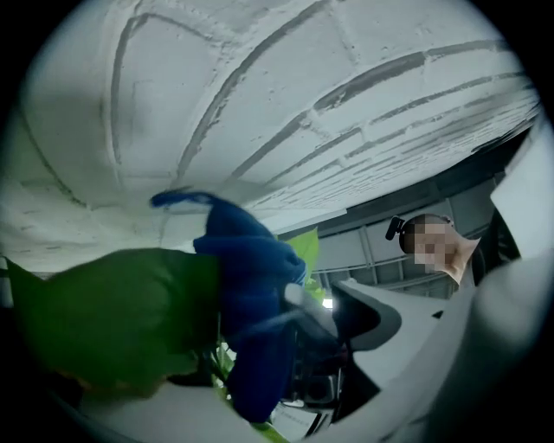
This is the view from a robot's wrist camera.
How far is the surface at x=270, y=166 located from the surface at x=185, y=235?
~43.9 centimeters
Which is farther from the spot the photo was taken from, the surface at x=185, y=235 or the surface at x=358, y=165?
the surface at x=185, y=235
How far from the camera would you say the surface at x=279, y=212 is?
~53.5 centimeters
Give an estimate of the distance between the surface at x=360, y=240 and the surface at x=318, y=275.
~113.4 centimeters
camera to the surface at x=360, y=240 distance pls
~173.2 centimeters
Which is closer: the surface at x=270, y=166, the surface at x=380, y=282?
the surface at x=270, y=166
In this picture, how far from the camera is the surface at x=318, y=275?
~242.9 centimeters
